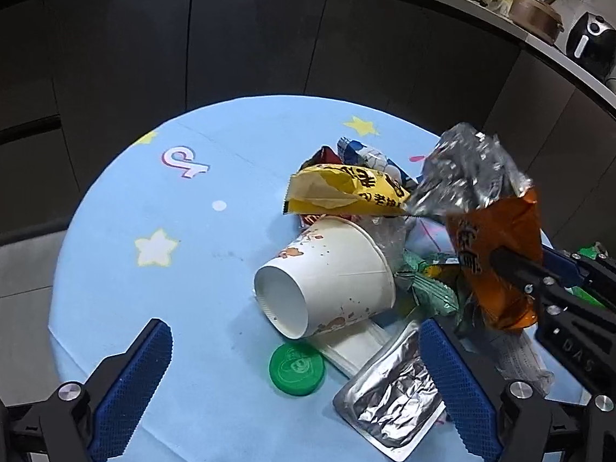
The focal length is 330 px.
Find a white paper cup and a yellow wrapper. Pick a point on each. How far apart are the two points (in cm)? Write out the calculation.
White paper cup: pixel (332, 280), depth ≈ 20.2 cm
Yellow wrapper: pixel (335, 189), depth ≈ 23.3 cm
Offset in the image plane ≈ 6.0 cm
Depth offset = 23.3 - 20.2 = 3.1 cm
Straight-line distance = sqrt(offset in the image plane^2 + depth offset^2) = sqrt(6.0^2 + 3.1^2) = 6.8 cm
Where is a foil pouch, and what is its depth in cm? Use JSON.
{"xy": [389, 402], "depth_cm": 19.5}
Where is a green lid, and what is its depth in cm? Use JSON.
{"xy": [296, 368], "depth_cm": 20.6}
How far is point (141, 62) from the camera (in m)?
0.632
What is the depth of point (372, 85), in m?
0.973
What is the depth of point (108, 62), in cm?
59.2
